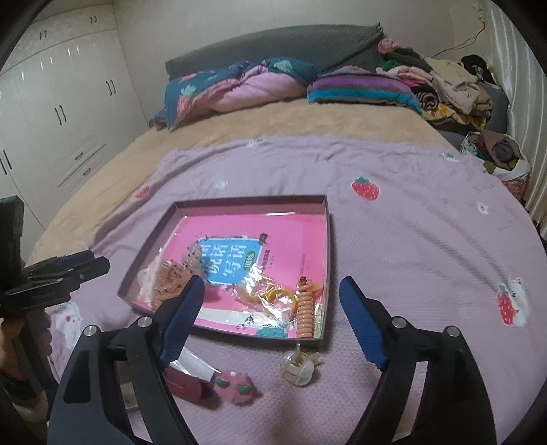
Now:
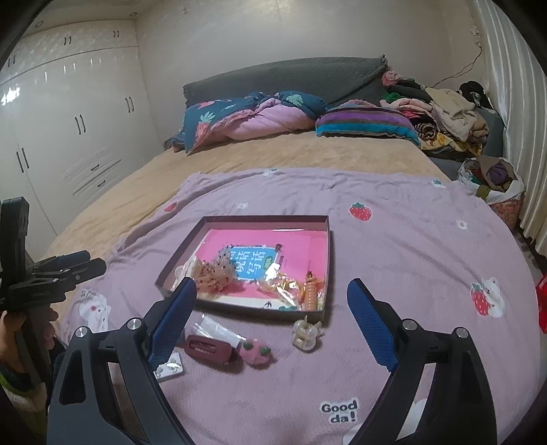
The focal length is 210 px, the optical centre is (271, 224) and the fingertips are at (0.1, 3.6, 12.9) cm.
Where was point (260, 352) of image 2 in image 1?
[239, 390]
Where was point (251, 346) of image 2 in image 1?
[227, 384]
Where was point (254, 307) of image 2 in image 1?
[231, 327]
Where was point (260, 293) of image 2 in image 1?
[240, 304]
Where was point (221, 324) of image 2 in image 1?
[190, 349]
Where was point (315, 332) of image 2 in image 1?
[311, 368]
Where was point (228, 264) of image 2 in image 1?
[195, 268]
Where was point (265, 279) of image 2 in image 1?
[245, 285]
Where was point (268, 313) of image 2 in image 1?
[247, 338]
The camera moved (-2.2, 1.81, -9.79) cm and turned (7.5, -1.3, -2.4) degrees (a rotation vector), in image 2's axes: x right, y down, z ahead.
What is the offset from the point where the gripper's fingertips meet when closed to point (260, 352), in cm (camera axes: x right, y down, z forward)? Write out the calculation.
Match in image 1: (239, 390)
Lens distortion: too large to triangulate
Estimated depth ≈ 23.4 cm
Right of the camera ≈ -1.5 cm
Down from the camera ≈ 16.3 cm
Offset = (right, down, depth) - fingertips = (-1.5, 16.3, 23.4) - (0.1, 3.6, 12.9) = (-1.6, 12.7, 10.5) cm
Is that point where the fingertips would close? no
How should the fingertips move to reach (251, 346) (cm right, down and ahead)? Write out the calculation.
Match in image 1: (227, 384)
Lens distortion: too large to triangulate
Estimated depth ≈ 23.7 cm
Right of the camera ≈ -2.7 cm
Down from the camera ≈ 15.7 cm
Offset = (right, down, depth) - fingertips = (-2.7, 15.7, 23.7) - (0.1, 3.6, 12.9) = (-2.8, 12.1, 10.8) cm
Is that point where the fingertips would close? no
